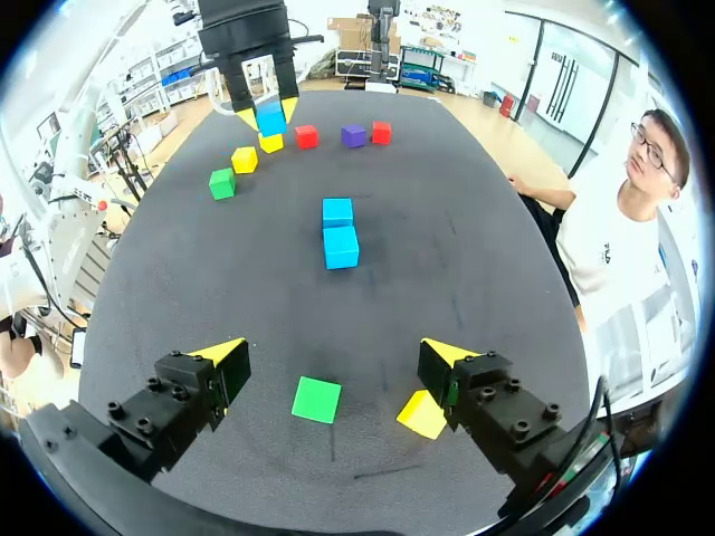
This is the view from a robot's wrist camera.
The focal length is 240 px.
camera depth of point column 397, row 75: 2713 mm
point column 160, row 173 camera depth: 344 mm
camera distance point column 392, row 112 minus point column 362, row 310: 253 mm
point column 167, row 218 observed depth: 274 mm
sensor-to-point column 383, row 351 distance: 191 mm
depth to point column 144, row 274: 223 mm
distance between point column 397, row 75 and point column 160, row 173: 3745 mm
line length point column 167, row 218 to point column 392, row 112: 508 mm
